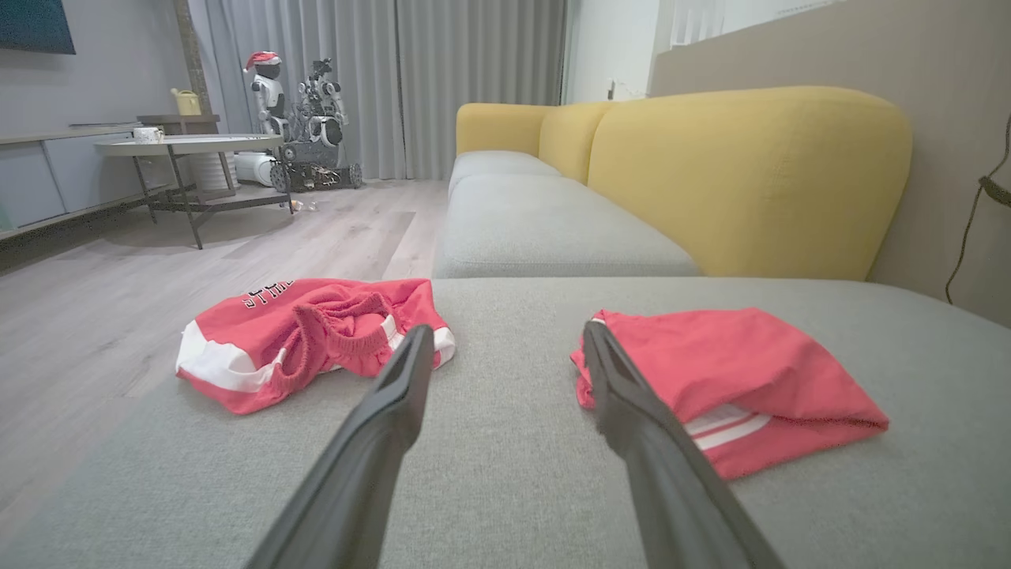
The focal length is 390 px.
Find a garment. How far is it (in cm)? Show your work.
Location: (310, 326)
Edges: (176, 369), (434, 306)
Span in pixels = sqrt((434 - 176)^2 + (369 - 306)^2) = 266 px
True span ≈ 22.9 cm
Distance = focal length * true span / span in pixels = 390 * 22.9 / 266 = 33.6 cm
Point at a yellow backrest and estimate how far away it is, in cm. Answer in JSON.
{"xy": [763, 171], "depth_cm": 70.5}
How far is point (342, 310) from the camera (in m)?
0.393
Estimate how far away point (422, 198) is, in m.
2.907
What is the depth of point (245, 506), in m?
0.239
